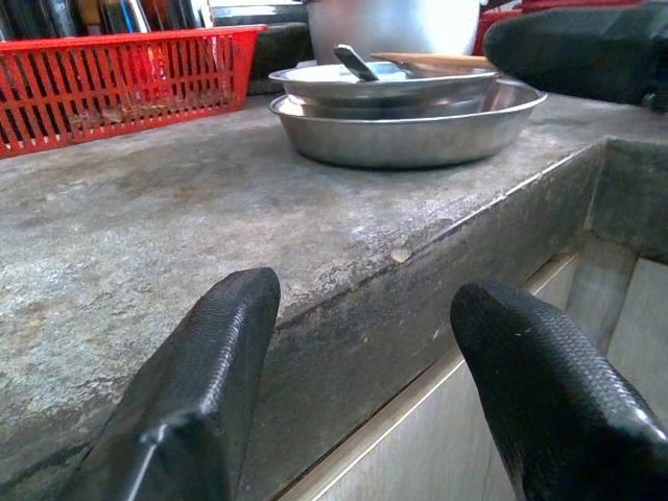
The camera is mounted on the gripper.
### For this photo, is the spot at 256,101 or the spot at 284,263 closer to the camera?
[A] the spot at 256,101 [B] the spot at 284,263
B

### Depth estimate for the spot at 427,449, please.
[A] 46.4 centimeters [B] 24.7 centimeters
B

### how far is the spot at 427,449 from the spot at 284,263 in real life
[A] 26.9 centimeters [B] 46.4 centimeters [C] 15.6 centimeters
C

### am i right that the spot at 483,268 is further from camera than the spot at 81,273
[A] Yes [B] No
A

